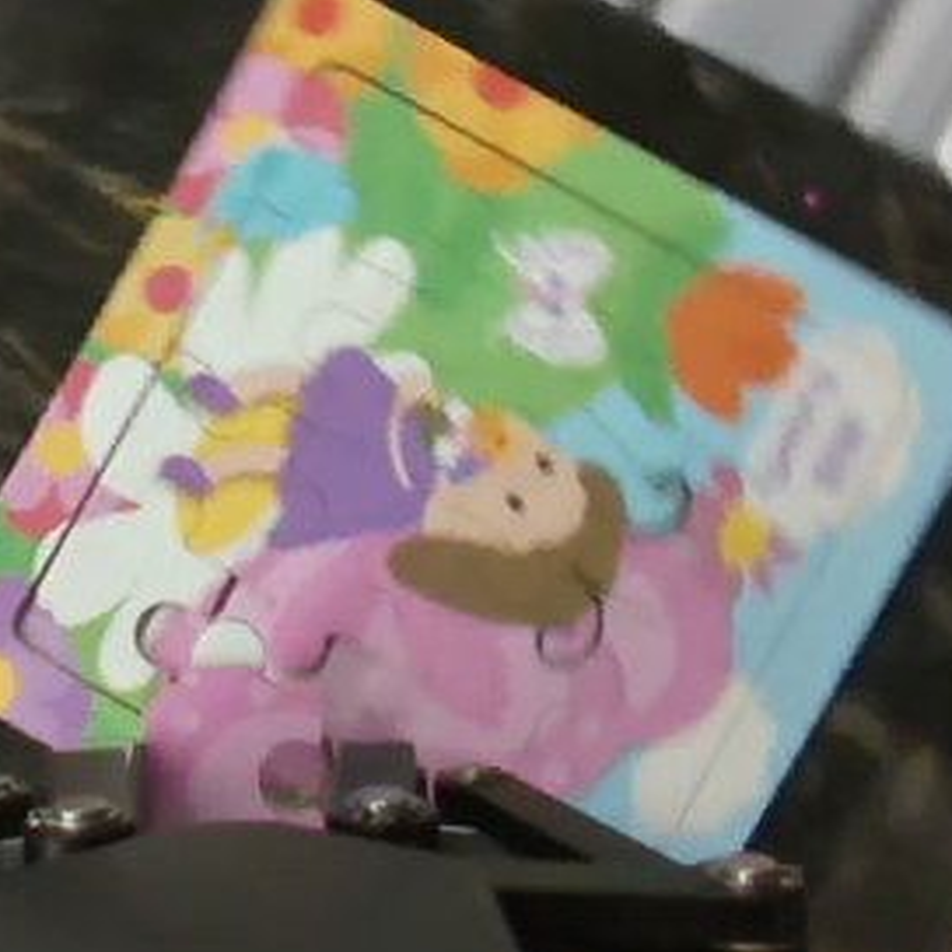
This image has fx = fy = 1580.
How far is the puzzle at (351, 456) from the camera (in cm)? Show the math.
Physical size ≈ 15.0 cm
Edge pixels: (99, 316), (818, 715)
Size in pixels = √((818 - 99)² + (715 - 316)²) = 822 px
Distance from the camera = focal length · physical size / size in pixels = 1580 · 15.0 / 822 = 28.8 cm
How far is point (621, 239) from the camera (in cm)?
29.1
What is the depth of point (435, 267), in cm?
29.0
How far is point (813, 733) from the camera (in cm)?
29.2
